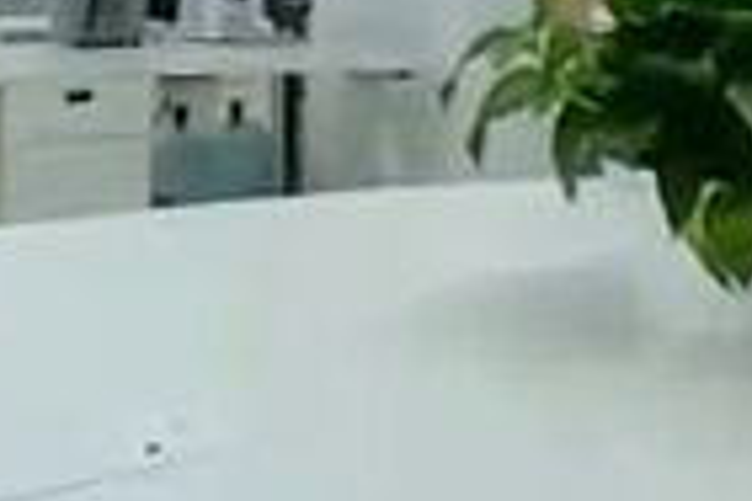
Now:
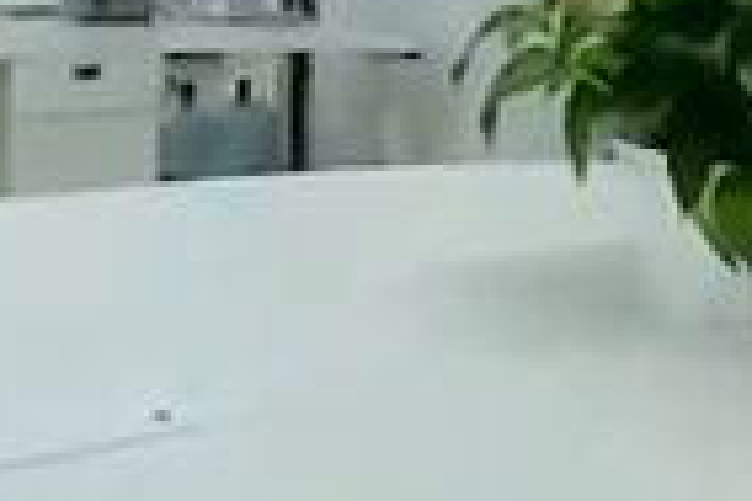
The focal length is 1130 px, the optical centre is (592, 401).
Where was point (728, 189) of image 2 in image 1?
[718, 207]
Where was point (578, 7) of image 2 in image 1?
[565, 27]
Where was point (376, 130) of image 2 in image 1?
[369, 151]
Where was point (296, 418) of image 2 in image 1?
[288, 447]
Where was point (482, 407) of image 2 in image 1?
[476, 433]
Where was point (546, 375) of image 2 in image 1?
[540, 399]
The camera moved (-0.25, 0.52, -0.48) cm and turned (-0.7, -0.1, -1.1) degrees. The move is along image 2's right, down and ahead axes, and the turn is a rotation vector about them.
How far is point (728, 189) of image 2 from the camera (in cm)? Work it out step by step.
Same point in image 1: (718, 207)
Lens distortion: small
Without the rotation = (718, 207) rotated by (0.7, 0.1, 1.1) degrees = (724, 195)
Disparity in y = 195 − 189 = 6 px, too small to triangulate
Depth ≈ 77.4 cm
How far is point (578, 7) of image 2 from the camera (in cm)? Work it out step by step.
Same point in image 1: (565, 27)
Lens distortion: too large to triangulate
Depth ≈ 80.7 cm
